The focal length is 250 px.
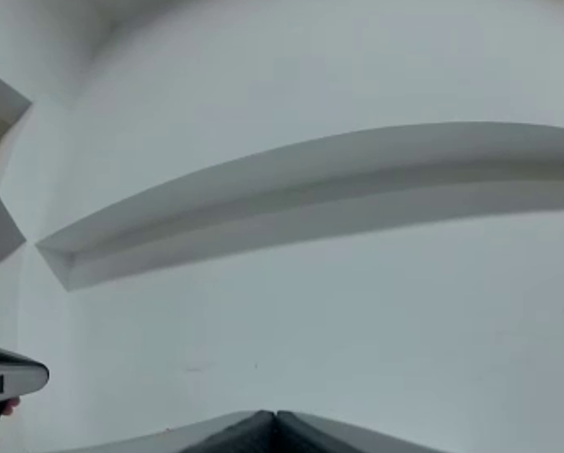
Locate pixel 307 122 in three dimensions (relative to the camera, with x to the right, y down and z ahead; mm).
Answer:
(55, -228, 542)

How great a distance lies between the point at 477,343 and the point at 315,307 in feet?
1.263

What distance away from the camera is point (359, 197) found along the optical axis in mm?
623

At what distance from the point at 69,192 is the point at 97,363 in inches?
22.95

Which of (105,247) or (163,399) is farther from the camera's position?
(105,247)

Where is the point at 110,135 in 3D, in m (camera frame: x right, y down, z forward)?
(-0.567, -0.334, 0.748)

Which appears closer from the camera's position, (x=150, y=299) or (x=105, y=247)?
(x=150, y=299)

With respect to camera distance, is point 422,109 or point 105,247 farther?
point 105,247

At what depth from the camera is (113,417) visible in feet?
1.722

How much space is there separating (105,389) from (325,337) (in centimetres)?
71.7

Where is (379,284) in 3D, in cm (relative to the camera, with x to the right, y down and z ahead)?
(22.2, 12.5, 52.7)

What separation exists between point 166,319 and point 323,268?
44.9cm

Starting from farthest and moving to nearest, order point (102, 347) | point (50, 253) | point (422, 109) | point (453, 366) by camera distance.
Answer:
point (50, 253)
point (102, 347)
point (422, 109)
point (453, 366)

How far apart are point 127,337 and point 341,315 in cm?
62.9

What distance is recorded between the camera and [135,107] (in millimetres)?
769

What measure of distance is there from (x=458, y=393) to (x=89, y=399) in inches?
42.99

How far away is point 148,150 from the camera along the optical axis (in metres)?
0.645

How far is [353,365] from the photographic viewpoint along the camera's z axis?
46.7 centimetres

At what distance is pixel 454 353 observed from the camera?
42.8cm

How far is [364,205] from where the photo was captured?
61.1 cm

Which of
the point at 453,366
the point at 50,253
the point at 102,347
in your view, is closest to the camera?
the point at 453,366

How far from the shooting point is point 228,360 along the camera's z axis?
1.737 feet

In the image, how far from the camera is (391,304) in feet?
1.653
